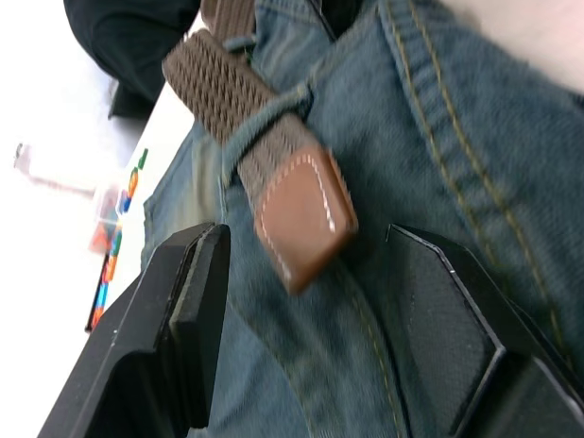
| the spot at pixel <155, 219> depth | 33.0 cm |
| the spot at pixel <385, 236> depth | 10.0 cm |
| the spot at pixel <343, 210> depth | 9.4 cm |
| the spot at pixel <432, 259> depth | 7.2 cm |
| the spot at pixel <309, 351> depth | 11.0 cm |
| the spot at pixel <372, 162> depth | 10.5 cm |
